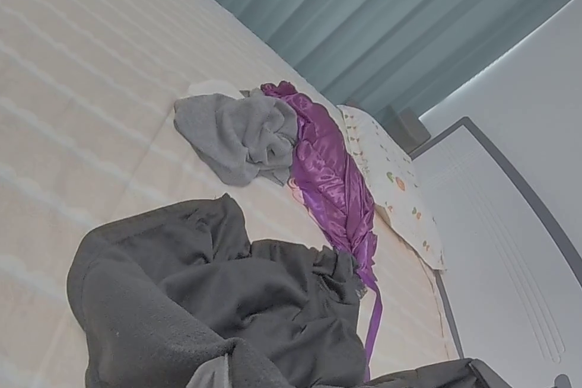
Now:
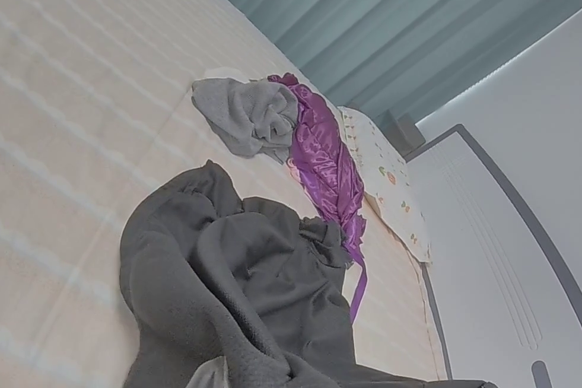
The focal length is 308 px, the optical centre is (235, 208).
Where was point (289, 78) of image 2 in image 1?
[286, 87]
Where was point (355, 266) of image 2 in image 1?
[369, 293]
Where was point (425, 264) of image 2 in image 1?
[438, 272]
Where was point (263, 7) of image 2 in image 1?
[252, 5]
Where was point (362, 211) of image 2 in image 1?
[373, 228]
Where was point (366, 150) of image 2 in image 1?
[371, 154]
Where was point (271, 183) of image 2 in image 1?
[271, 211]
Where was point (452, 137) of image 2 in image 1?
[458, 132]
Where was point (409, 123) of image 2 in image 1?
[412, 117]
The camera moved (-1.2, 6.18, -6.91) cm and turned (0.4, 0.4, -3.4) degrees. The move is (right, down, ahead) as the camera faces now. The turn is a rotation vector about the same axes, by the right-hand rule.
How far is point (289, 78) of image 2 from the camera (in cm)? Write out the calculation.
Match in image 1: (286, 87)
Lens distortion: too large to triangulate
Depth ≈ 65.2 cm
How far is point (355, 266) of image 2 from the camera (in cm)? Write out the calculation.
Match in image 1: (369, 293)
Lens distortion: too large to triangulate
Depth ≈ 64.5 cm
